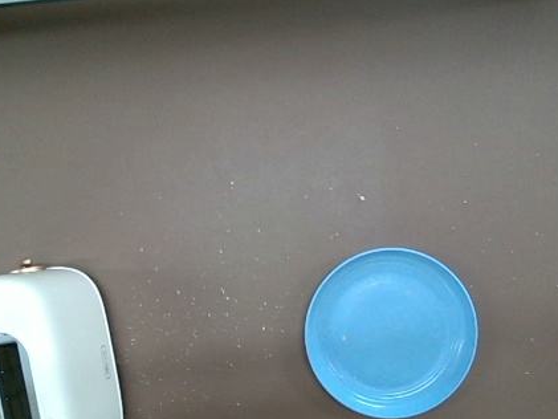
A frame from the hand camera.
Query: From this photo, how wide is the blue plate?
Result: In reality, the blue plate is 0.197 metres wide.
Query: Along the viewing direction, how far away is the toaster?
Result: In camera coordinates, the toaster has a depth of 0.459 metres.
